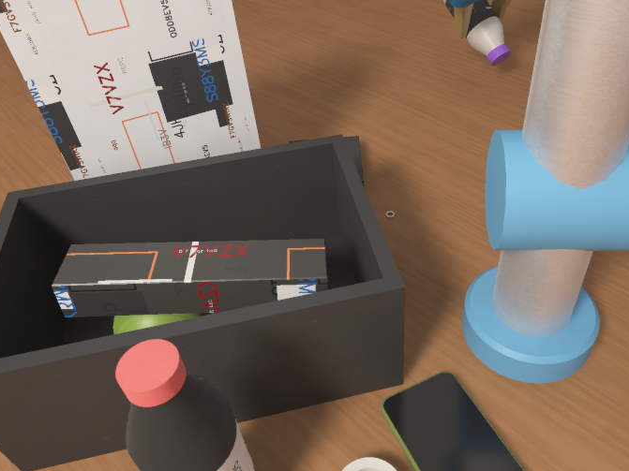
Measured from the camera, is the box seen at [187, 276] farther than the bottle seen at [177, 415]?
yes
The spot at [219, 107] nearer to the lens than the spot at [579, 310]?
no
Work out which of the spot at [603, 83] and the spot at [7, 35] is closer to the camera. Answer in a sentence.
In the depth comparison of the spot at [603, 83] and the spot at [7, 35], the closer one is the spot at [603, 83].
Who's farther from the camera here, the spot at [536, 71] or the spot at [393, 358]? Answer in a sentence.
Looking at the spot at [536, 71] and the spot at [393, 358], the one further back is the spot at [393, 358].
How far is it from the bottle seen at [177, 415] over to the box seen at [187, 276]? Answer in a sentence.
A straight line from the bottle seen at [177, 415] to the box seen at [187, 276] would be 14.0 cm long.
Find the distance between the spot at [16, 286] and the camera. Answer in a sentence.
From the viewpoint of this photo, the spot at [16, 286] is 45.3 cm away.
